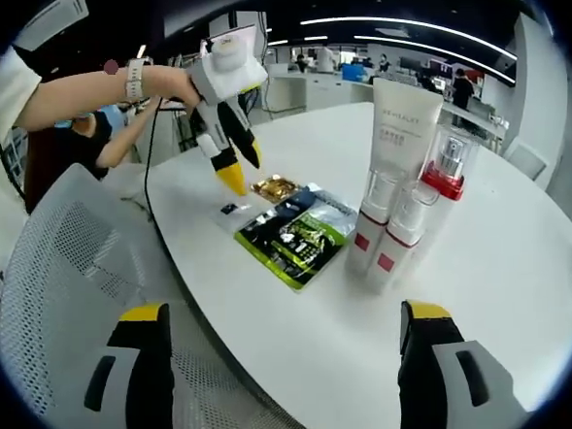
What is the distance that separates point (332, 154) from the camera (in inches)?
17.28

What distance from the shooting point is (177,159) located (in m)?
0.476

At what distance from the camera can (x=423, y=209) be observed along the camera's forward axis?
0.395 feet

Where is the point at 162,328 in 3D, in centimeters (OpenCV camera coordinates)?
(-5.8, 5.4, 7.3)

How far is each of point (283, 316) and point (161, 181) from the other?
1.280 ft

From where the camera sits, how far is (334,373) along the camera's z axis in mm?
134

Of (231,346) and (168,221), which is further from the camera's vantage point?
(168,221)

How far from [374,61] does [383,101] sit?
509.1cm

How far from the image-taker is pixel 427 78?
2.701m

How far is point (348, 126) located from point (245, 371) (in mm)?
681

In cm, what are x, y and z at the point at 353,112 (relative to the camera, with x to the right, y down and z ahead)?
(30.0, -45.2, 79.2)

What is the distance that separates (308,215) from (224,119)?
0.187 meters

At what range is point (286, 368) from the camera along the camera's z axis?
0.141m

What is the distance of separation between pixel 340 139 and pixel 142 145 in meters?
1.672

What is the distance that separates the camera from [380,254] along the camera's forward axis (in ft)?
0.538

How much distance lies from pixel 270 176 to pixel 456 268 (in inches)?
13.54

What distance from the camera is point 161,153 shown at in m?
1.481

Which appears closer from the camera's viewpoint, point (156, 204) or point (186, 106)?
point (186, 106)

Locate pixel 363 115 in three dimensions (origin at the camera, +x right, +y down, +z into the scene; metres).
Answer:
(0.324, -0.411, 0.744)

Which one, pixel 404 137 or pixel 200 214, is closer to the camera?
pixel 404 137

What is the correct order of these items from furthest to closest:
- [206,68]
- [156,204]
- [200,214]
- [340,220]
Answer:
[156,204] > [200,214] > [340,220] > [206,68]

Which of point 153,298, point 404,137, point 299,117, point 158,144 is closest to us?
point 404,137

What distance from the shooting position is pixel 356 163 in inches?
16.04
